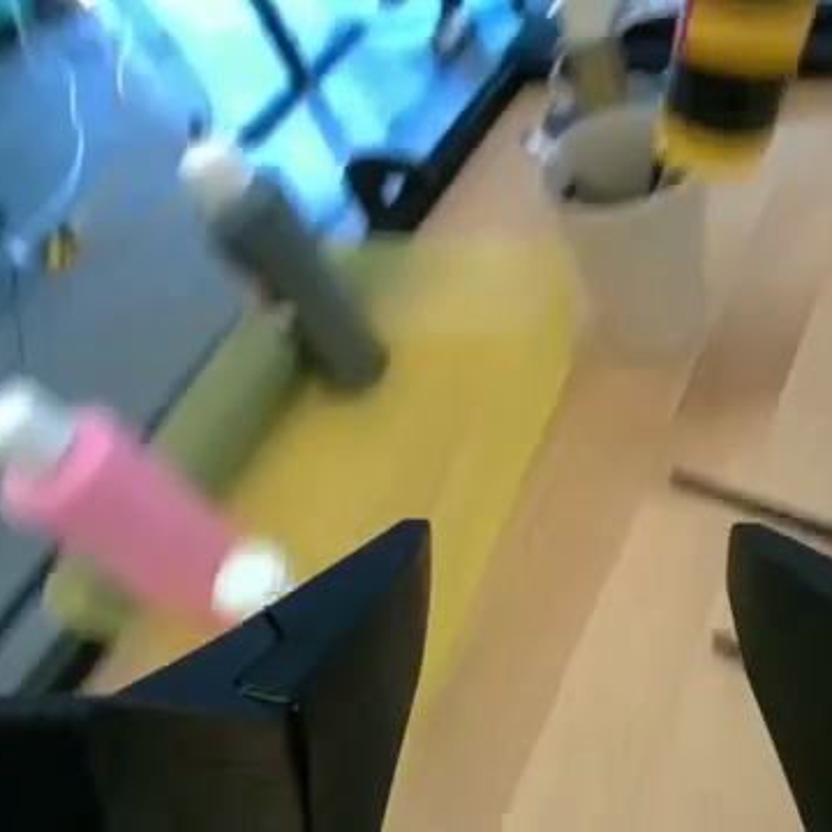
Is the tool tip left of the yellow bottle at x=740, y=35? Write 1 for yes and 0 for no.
1
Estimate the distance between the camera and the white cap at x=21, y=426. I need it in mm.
270 millimetres
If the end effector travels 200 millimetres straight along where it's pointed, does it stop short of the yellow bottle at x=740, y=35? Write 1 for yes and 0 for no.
0
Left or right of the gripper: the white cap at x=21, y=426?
left
